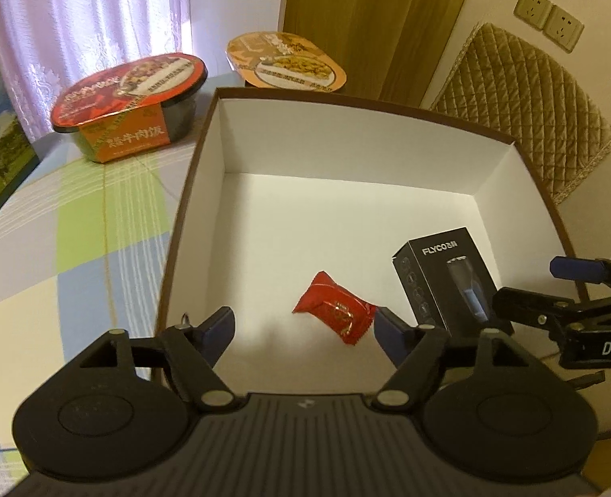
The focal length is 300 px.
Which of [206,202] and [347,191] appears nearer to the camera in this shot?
[206,202]

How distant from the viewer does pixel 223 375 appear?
0.748 ft

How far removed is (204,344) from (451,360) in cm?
8.9

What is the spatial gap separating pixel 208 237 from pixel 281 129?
0.12m

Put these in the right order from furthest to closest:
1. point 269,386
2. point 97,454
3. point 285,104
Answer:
point 285,104 → point 269,386 → point 97,454

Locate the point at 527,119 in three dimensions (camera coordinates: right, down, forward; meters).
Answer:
(0.484, -0.276, 0.475)

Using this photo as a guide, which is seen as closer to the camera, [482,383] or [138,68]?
[482,383]

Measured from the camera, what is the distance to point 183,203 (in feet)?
0.58

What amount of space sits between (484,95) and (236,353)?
71.9cm

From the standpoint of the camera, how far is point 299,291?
274mm

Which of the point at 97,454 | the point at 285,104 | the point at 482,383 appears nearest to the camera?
the point at 97,454

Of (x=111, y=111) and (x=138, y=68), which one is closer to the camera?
(x=111, y=111)

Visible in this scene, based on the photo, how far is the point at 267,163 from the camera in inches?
12.63

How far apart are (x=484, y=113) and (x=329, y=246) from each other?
572mm

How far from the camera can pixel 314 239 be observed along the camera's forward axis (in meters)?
0.30

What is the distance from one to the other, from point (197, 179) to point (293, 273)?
0.13m

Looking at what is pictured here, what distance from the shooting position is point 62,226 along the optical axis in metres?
0.27

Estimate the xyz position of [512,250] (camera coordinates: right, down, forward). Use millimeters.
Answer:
(243, 4, 292)

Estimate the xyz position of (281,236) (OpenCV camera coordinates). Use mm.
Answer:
(-24, -12, 301)

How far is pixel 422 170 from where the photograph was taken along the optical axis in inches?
13.07

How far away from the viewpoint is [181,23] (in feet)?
2.84

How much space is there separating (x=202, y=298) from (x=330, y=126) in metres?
0.20

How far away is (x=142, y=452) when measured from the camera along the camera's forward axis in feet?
0.13
